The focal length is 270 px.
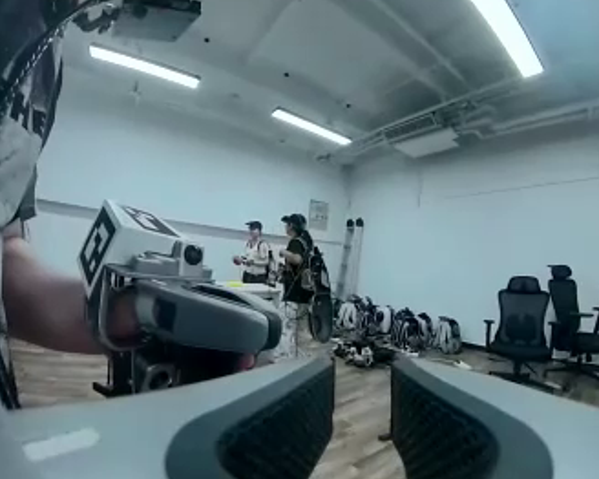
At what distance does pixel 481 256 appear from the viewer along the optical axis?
10.265 feet

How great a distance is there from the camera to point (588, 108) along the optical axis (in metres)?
1.611

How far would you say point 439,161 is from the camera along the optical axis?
3894 mm

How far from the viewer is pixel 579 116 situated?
176.7 cm

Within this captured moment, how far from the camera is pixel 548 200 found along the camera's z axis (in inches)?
94.03

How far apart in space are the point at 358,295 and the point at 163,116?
453.4 centimetres

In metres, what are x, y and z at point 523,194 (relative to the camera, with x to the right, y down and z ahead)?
(2.769, -0.555, 2.684)

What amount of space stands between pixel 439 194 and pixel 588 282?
244.5cm

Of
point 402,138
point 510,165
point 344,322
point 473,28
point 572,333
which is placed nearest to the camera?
point 572,333

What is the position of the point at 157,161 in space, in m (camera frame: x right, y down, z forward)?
(-2.169, -1.131, 4.027)

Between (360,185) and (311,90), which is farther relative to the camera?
(360,185)

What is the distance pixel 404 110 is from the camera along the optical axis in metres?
3.799

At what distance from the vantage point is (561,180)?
2.258 meters

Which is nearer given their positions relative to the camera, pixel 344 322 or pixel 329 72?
pixel 329 72

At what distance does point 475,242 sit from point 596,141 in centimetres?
202.4

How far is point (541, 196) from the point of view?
8.122 feet

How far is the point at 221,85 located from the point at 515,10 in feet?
12.288

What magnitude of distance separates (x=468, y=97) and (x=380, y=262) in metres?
3.088

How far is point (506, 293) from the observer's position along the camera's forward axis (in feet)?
7.579

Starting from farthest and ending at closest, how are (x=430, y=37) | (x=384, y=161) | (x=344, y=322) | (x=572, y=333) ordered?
(x=384, y=161) → (x=344, y=322) → (x=430, y=37) → (x=572, y=333)

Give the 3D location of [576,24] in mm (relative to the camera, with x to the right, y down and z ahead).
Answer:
(2722, -2285, 1436)

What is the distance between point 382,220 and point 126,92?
4.587m

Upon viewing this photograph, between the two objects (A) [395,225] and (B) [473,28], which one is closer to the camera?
(B) [473,28]
